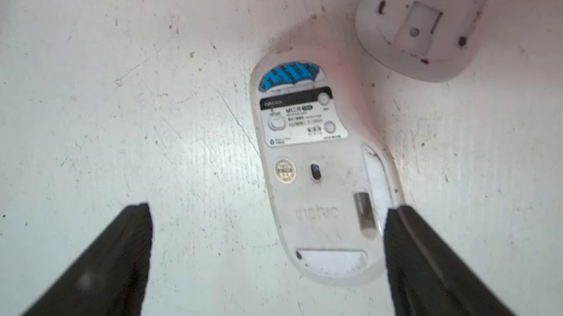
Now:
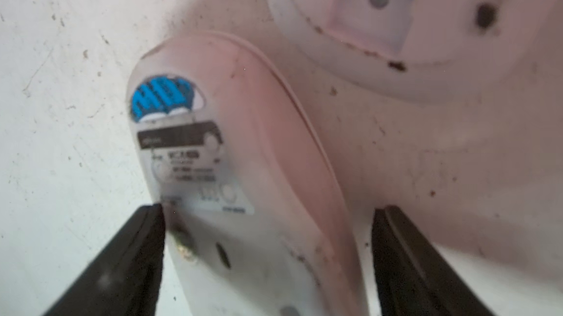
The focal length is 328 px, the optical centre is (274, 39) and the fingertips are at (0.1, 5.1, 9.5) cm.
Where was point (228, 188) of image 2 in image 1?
[330, 124]
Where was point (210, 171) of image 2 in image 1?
[318, 116]
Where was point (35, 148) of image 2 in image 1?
[109, 130]
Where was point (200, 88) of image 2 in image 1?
[323, 68]
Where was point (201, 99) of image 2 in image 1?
[323, 74]
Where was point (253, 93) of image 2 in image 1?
[347, 74]
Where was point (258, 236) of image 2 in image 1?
[347, 150]
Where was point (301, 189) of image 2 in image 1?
[373, 123]
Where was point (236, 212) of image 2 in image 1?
[334, 138]
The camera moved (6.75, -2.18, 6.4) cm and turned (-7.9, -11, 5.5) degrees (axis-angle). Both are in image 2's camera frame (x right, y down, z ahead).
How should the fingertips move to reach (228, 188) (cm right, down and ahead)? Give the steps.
In image 1: (330, 124)
Lens distortion: small
With the camera's turn undone = (330, 124) rotated by (7.9, 11, -5.5) degrees = (402, 71)
Parallax in x = 402 - 228 = 174 px
Pixels from centre = 402 - 274 = 128 px
Depth = (focal length * move right - pixels from centre * move ahead) / parallax = (328 * 6.75 - 128 * 6.4) / 174 = (2214 - 819.2) / 174 = 1394.8 / 174 = 8.0 cm
Right of the camera: about -1.1 cm
Down from the camera: about 3.4 cm
From the fingertips = (right, down, depth) - fingertips = (-1.1, 3.4, 8.0) - (0.1, 5.1, 9.5) = (-1.2, -1.7, -1.5) cm
Would closing now pinch that exact spot? no
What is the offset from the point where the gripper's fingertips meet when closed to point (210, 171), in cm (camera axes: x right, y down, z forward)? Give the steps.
In image 1: (318, 116)
Lens distortion: small
With the camera's turn undone = (318, 116) rotated by (7.9, 11, -5.5) degrees = (388, 64)
Parallax in x = 388 - 210 = 178 px
Pixels from centre = 388 - 274 = 114 px
Depth = (focal length * move right - pixels from centre * move ahead) / parallax = (328 * 6.75 - 114 * 6.4) / 178 = (2214 - 729.6) / 178 = 1484.4 / 178 = 8.3 cm
Right of the camera: about -1.6 cm
Down from the camera: about 3.1 cm
From the fingertips = (right, down, depth) - fingertips = (-1.6, 3.1, 8.3) - (0.1, 5.1, 9.5) = (-1.7, -2.0, -1.2) cm
Would closing now pinch that exact spot? no
